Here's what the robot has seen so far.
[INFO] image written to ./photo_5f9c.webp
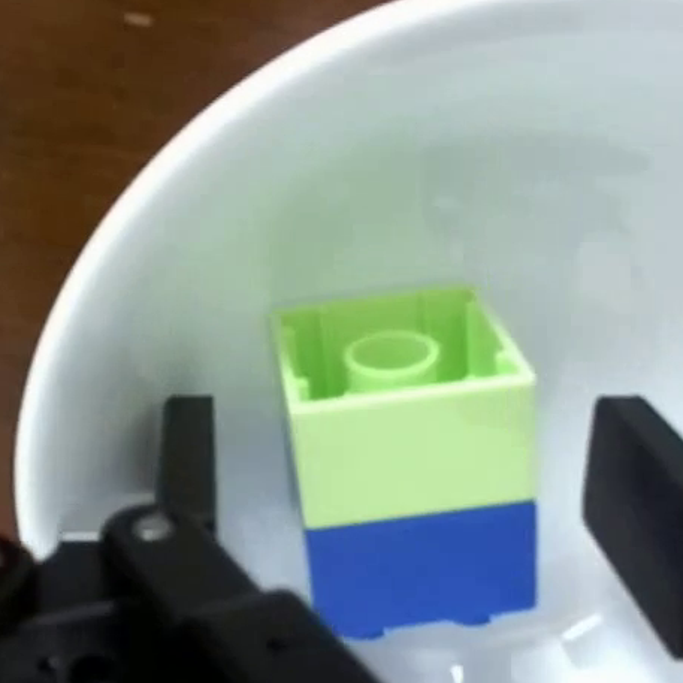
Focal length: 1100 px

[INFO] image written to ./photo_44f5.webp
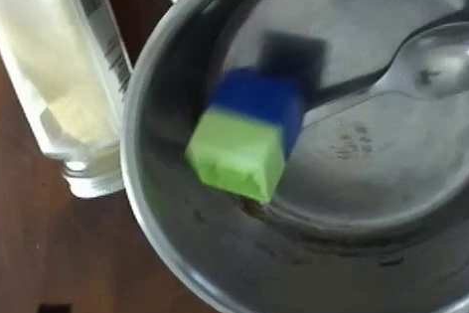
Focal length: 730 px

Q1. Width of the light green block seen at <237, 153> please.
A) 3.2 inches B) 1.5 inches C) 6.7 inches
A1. B)

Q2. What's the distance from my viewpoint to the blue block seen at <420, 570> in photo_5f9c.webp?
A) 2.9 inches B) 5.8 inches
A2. B)

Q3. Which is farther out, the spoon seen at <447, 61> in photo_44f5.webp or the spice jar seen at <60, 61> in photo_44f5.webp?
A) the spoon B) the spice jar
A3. B)

